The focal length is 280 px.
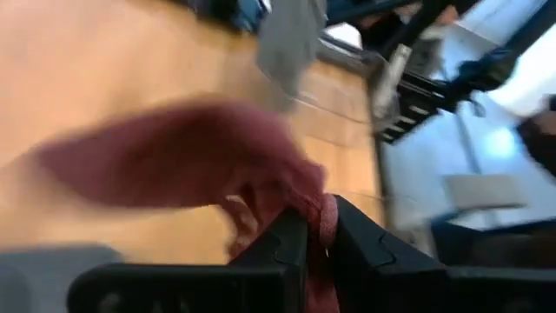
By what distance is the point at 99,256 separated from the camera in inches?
12.26

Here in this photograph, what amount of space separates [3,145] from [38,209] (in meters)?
0.09

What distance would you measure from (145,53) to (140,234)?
0.29 metres

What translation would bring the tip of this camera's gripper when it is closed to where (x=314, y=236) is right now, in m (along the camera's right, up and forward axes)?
(0.000, -0.005, -0.023)

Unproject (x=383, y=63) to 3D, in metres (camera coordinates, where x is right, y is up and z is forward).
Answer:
(0.238, 0.223, 0.647)

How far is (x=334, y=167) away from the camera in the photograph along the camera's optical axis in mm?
522

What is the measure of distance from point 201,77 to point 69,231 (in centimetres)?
29.9

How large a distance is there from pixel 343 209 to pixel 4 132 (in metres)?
0.42

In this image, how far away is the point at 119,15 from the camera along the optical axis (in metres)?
0.47

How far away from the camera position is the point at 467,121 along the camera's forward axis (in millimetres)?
2287

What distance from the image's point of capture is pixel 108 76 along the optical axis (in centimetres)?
41.2

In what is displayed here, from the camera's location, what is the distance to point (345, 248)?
0.07m

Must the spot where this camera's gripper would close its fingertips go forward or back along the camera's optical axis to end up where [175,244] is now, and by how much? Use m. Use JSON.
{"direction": "forward", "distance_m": 0.241}

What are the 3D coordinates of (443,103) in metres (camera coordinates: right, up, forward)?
(0.399, 0.139, 0.684)

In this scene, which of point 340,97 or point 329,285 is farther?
point 340,97

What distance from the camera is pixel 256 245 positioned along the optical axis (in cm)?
6.5

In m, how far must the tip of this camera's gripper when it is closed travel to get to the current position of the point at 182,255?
0.29

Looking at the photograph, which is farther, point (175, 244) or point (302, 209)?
point (175, 244)

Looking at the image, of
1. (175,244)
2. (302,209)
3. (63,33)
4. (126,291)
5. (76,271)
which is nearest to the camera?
(126,291)

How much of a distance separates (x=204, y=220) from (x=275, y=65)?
0.24 metres

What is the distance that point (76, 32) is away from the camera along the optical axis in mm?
423

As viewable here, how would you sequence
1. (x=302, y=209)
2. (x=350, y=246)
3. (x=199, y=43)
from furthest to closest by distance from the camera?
(x=199, y=43) → (x=302, y=209) → (x=350, y=246)

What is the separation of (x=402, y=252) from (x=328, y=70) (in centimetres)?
63.1

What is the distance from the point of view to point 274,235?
2.77 inches

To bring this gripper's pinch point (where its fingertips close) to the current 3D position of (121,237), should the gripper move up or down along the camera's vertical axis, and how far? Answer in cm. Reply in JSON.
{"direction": "down", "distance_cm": 7.3}

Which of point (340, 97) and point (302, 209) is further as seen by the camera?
point (340, 97)

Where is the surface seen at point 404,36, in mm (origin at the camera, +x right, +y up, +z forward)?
(266, 265, 599)
